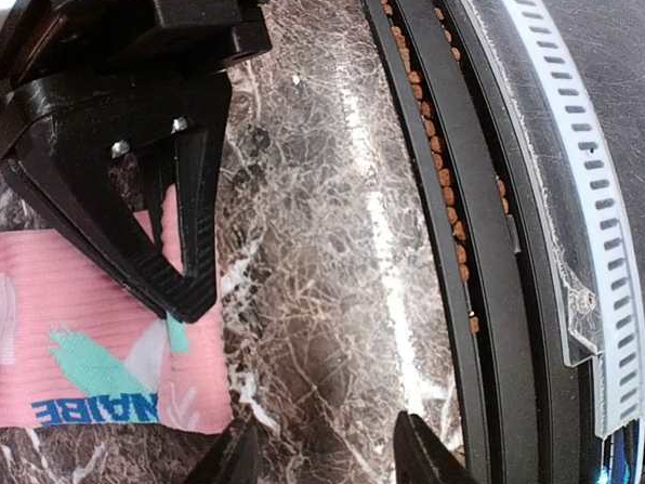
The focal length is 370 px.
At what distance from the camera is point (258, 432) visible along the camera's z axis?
0.13m

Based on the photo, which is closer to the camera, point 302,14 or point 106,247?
point 106,247

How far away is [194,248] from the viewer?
11.6 cm

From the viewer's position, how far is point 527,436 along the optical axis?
0.14 m

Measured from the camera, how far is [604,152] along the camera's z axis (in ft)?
0.54

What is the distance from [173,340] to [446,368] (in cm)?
10.8

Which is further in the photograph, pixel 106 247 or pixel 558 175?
pixel 558 175

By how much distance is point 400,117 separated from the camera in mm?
156

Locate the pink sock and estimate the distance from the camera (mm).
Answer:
[78, 343], 121 mm

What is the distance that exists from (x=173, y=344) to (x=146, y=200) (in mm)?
53

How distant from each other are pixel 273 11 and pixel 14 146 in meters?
0.14

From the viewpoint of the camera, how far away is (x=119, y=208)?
0.276 ft

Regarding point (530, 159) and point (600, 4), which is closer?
point (530, 159)

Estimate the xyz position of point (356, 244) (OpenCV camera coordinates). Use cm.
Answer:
(1.3, 0.1, 14.7)

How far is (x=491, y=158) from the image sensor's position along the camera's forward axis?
6.35 inches

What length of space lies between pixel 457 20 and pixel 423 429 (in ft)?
0.64

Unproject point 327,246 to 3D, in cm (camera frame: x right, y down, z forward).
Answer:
(0.2, 0.2, 14.5)

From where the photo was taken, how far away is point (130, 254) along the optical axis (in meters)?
0.09
